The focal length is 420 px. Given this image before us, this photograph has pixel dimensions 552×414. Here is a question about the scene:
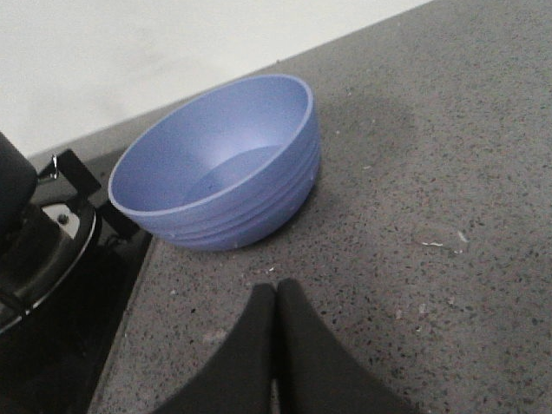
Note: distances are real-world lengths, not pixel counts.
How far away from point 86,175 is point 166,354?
0.740 ft

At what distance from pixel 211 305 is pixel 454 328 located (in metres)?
0.143

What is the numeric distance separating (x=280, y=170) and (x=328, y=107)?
0.615ft

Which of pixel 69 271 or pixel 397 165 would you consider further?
pixel 69 271

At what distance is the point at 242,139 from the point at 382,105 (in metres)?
0.123

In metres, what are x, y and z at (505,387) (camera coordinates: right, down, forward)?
(0.093, 0.073, 0.174)

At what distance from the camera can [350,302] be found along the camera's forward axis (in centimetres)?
23.2

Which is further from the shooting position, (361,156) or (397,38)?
(397,38)

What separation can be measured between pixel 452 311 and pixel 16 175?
0.324m

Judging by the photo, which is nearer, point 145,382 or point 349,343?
point 349,343

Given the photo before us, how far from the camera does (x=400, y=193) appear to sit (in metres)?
0.276

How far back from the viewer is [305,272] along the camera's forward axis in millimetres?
260

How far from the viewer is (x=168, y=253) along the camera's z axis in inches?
12.99

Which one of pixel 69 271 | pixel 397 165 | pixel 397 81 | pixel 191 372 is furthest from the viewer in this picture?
pixel 397 81

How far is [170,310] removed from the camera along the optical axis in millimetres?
283

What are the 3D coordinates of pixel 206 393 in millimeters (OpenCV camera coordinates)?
(-11, 29, 67)

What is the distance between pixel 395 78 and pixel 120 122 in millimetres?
391

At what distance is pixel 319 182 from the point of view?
12.49 inches

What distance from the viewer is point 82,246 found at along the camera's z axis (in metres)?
0.364

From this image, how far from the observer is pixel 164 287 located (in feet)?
0.993

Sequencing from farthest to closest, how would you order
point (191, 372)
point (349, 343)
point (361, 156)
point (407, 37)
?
point (407, 37) > point (361, 156) > point (191, 372) > point (349, 343)

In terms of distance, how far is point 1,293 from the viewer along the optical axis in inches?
12.56

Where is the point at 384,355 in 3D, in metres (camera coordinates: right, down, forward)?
(0.052, 0.070, 0.204)
